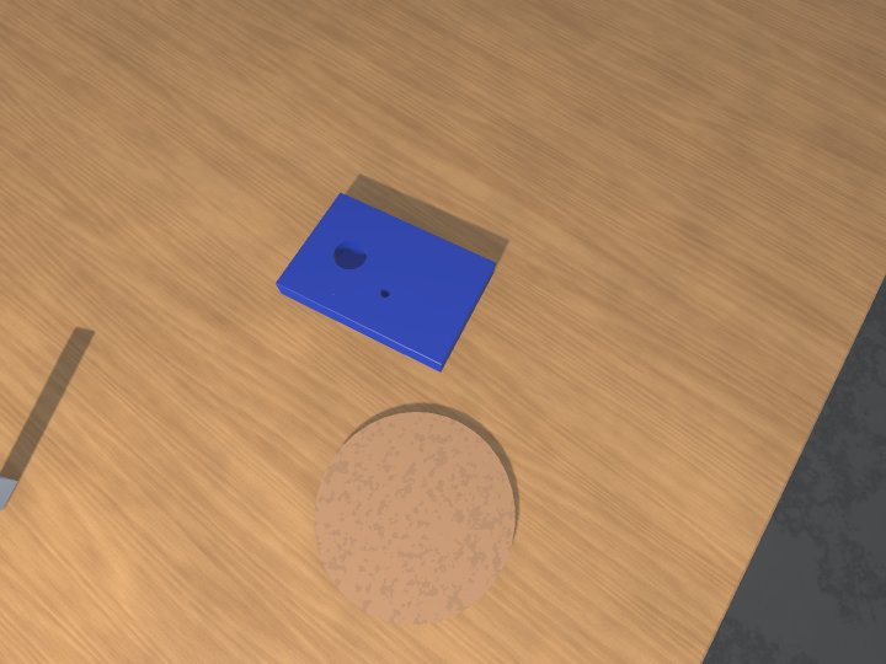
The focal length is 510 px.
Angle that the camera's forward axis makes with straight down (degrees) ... 22 degrees
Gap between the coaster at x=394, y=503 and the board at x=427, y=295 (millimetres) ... 25mm
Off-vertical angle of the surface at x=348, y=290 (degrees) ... 90 degrees
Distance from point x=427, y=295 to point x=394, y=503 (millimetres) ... 117mm
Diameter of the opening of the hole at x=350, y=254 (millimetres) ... 20mm
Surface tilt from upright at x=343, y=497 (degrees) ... 90 degrees
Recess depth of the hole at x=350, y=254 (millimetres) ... 9mm
